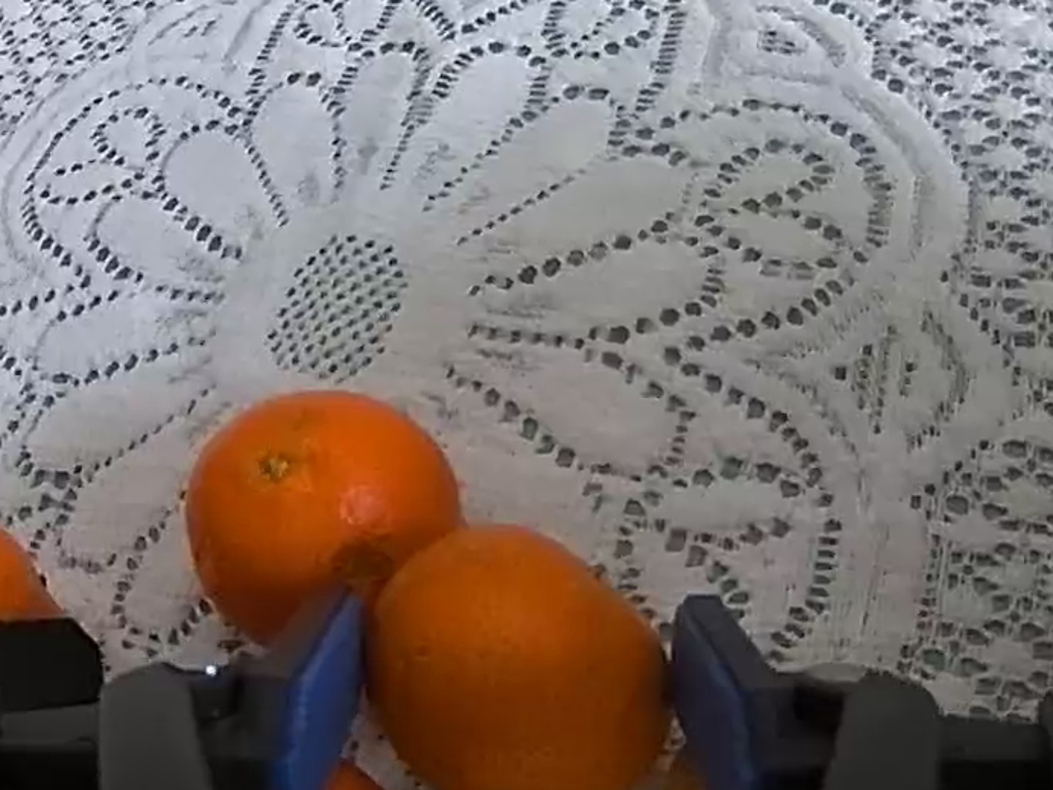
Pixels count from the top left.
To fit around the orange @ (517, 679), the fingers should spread four centimetres.
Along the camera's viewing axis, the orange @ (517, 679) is thirteen centimetres out.
